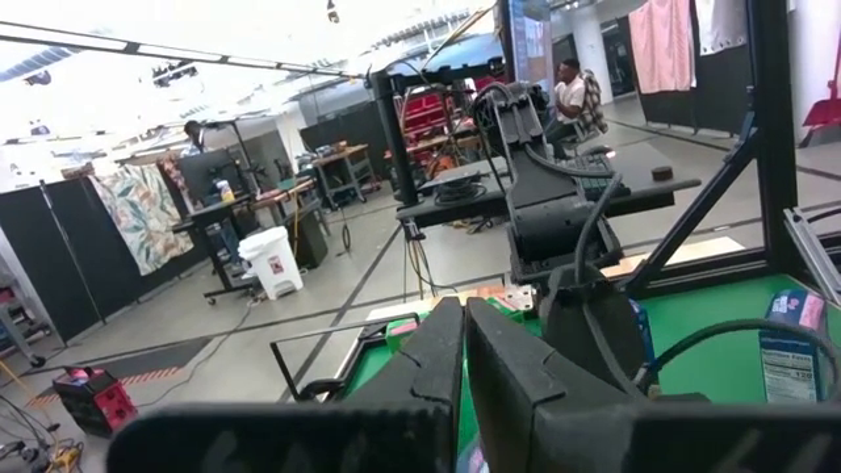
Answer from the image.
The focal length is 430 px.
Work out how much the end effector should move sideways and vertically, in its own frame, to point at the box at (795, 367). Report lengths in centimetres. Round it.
Right: 32 centimetres; down: 18 centimetres.
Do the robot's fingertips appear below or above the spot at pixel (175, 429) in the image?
Above.
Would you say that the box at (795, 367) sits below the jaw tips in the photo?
Yes.
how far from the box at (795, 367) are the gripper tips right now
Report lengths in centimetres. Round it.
43 centimetres.
